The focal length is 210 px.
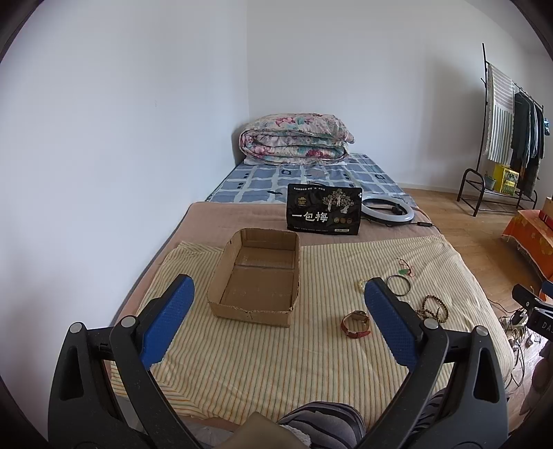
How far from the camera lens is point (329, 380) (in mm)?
280

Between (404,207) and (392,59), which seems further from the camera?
(392,59)

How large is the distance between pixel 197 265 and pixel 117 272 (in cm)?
22.5

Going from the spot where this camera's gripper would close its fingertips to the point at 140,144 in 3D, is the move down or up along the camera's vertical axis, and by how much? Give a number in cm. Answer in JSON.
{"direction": "up", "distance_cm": 23.9}

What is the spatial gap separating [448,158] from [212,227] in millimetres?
2285

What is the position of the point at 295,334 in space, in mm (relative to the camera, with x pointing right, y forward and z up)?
(35, 370, -225)

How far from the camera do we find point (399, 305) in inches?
3.13

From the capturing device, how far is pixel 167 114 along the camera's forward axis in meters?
0.58

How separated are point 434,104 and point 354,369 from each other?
86.02 inches

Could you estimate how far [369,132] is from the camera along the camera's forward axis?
1.64 metres

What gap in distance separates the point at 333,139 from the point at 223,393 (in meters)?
1.35

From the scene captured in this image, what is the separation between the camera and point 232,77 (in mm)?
1137

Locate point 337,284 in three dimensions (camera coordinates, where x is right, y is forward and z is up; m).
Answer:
(0.143, 0.476, -0.158)

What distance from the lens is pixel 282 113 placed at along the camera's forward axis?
163.5 cm

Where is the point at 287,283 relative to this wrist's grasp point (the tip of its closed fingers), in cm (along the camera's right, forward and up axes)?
(2.3, 35.0, -11.7)

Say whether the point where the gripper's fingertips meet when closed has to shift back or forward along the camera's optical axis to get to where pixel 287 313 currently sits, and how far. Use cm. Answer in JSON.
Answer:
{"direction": "forward", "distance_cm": 22.0}

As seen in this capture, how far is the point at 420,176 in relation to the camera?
5.793 ft

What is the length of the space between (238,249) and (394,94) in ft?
6.02

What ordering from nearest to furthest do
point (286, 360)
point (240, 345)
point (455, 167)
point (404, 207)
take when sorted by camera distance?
point (286, 360) < point (240, 345) < point (404, 207) < point (455, 167)

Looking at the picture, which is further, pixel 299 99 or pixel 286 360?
pixel 299 99

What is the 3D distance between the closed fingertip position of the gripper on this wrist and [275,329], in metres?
0.31

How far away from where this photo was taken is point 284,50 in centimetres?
134.8

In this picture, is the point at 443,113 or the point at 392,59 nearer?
the point at 392,59

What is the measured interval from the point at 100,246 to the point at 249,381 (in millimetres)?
421

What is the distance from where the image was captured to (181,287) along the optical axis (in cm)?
9.8

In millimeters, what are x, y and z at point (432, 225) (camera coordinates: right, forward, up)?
(604, 673, -27)

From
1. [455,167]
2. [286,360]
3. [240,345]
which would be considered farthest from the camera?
[455,167]
